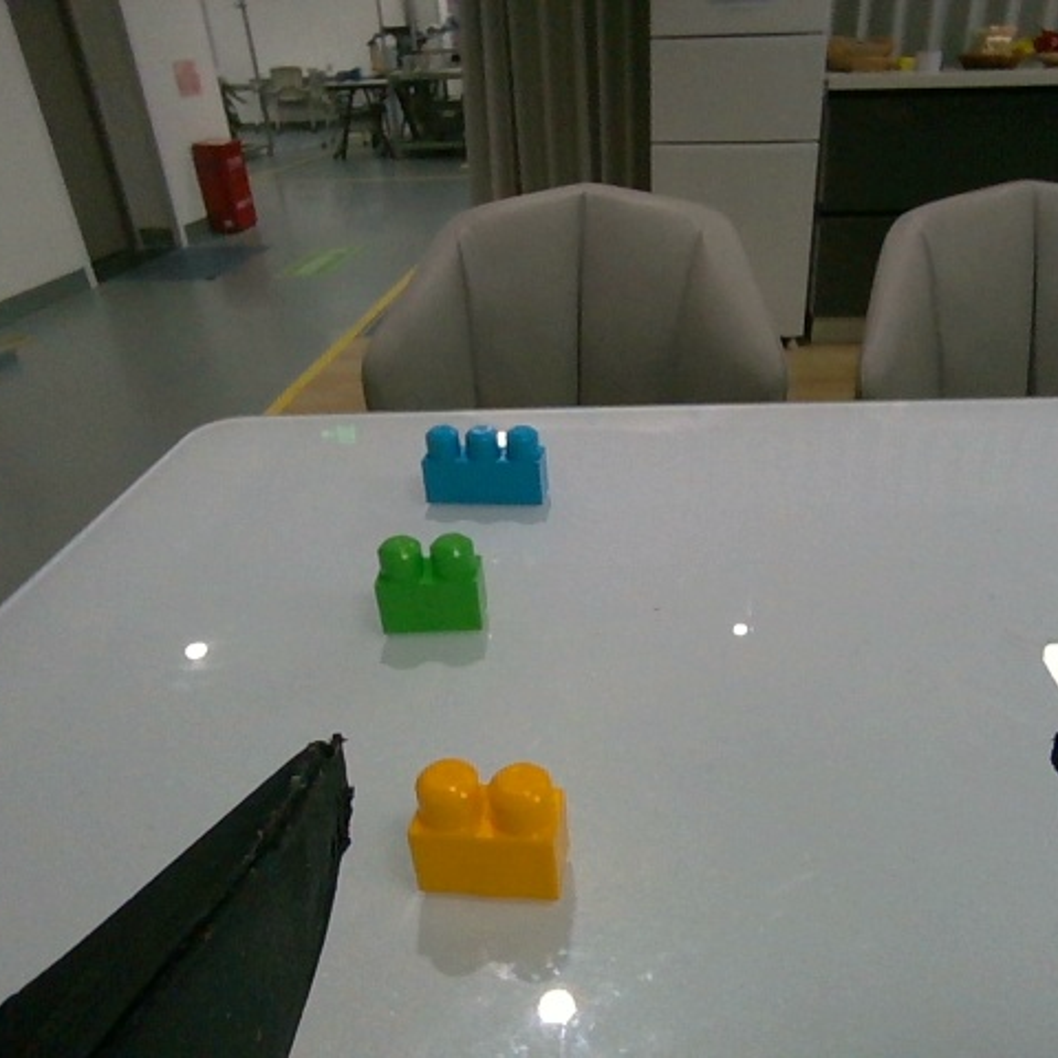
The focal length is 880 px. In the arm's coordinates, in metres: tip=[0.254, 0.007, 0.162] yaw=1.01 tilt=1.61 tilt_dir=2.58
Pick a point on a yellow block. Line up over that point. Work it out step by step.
Yellow block: pixel (488, 829)
Spot straight below the gripper: below the image
Gap right in the image ~ -0.051 m
Gap up in the image ~ 0.191 m
Image right, in the arm's axes = (cos(yaw), sin(yaw)) = (cos(1.01), sin(1.01)) = (0.532, 0.847)
Image up, in the arm's axes = (-sin(yaw), cos(yaw)) = (-0.847, 0.532)
Move = gap right * image right + gap up * image up = -0.051 * (0.532, 0.847) + 0.191 * (-0.847, 0.532) = (-0.189, 0.058) m
Target = tip + move = (0.254, 0.007) + (-0.189, 0.058) = (0.065, 0.065) m
Distance to move = sqrt((-0.189)**2 + 0.058**2) = 0.198 m
Lined up before the move (within 0.02 m)? 0.198 >= 0.02, so no
